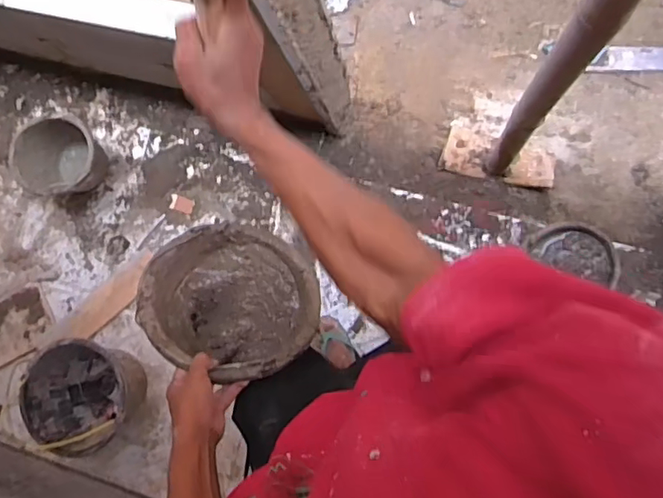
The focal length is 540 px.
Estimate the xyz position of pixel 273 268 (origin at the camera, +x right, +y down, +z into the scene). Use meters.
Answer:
(-0.090, 0.031, 0.846)

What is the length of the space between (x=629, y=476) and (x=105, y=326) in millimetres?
1527

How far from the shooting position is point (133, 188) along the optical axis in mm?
1535

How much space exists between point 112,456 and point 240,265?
969 mm

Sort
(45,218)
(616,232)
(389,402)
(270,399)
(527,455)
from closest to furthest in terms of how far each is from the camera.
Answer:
(527,455), (389,402), (270,399), (616,232), (45,218)

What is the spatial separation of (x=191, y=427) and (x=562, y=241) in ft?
3.20

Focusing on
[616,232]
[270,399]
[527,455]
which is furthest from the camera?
[616,232]

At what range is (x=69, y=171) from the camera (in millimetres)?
1558

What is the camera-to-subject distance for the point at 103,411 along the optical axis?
1.49 meters

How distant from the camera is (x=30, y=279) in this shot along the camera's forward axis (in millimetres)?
1548

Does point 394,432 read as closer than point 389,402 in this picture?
Yes

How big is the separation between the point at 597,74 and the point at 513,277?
1420 millimetres

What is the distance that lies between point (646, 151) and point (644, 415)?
4.823 feet

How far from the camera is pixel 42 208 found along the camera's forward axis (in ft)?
5.15

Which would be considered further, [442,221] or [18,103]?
[18,103]

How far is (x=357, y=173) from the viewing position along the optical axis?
4.736 ft

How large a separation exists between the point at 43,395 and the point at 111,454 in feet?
0.84

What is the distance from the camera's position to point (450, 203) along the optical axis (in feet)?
4.67

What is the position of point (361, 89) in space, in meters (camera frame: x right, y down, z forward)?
(0.086, -0.455, 1.545)

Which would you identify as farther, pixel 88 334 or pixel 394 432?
pixel 88 334

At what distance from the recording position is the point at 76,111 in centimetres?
155.5

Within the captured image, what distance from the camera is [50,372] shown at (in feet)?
4.63

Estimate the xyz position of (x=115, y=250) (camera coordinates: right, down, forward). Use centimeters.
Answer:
(-61.1, 0.5, 153.7)
